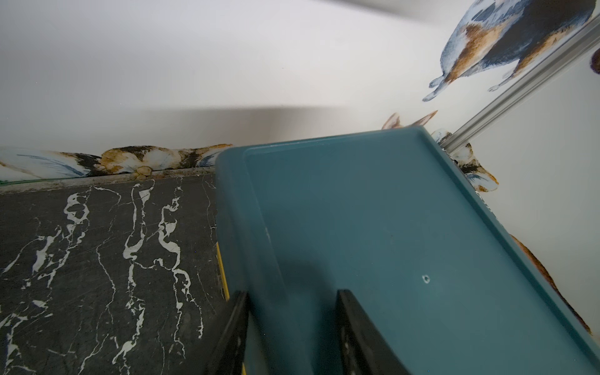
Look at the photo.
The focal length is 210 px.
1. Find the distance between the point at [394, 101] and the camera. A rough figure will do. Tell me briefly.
About 40 centimetres from the camera.
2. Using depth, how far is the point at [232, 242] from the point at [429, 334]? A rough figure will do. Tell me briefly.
That's roughly 11 centimetres.
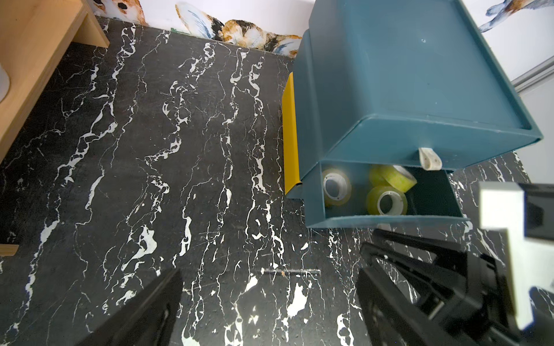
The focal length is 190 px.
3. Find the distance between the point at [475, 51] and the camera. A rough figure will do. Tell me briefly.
About 21 centimetres from the camera.
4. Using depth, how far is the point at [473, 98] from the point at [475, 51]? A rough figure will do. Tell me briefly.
That's roughly 7 centimetres.
